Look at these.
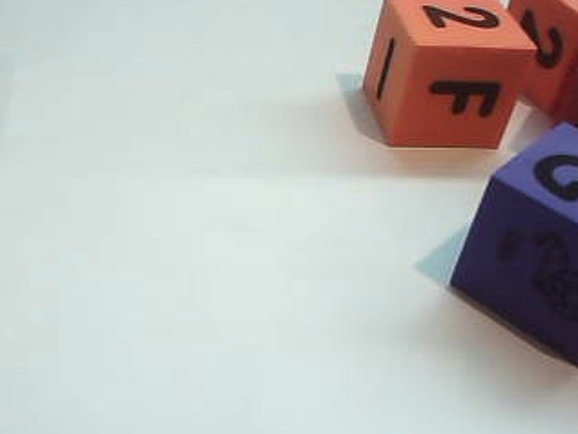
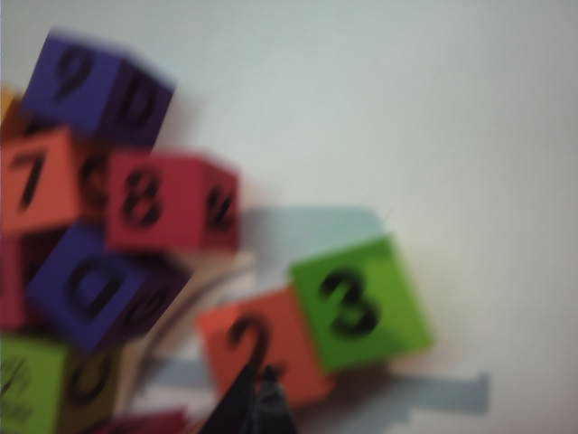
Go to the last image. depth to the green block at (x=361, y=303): 17.0 cm
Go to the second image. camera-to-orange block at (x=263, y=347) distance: 17.7 cm
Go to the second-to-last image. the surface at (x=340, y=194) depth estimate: 33.8 cm
